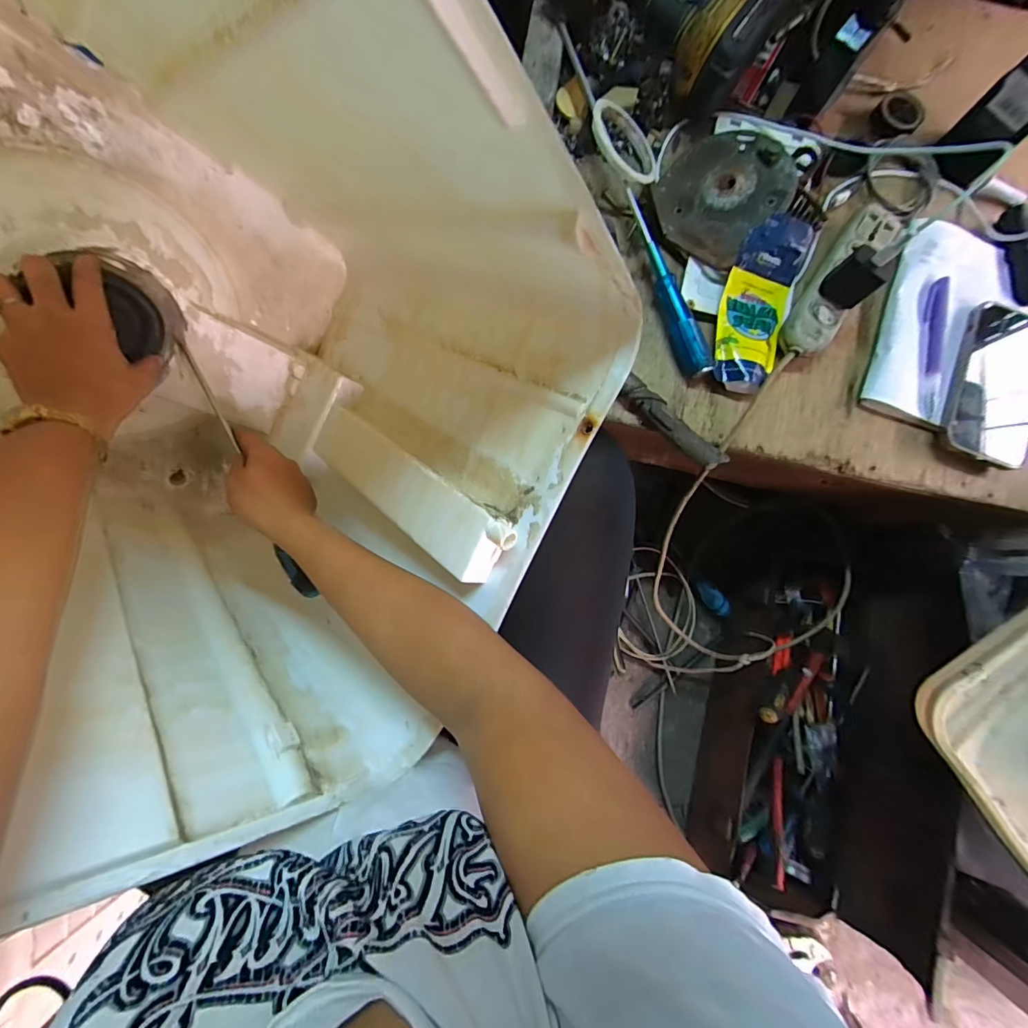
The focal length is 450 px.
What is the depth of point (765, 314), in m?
0.421
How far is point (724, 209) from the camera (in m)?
0.446
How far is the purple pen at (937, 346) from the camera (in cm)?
43.6
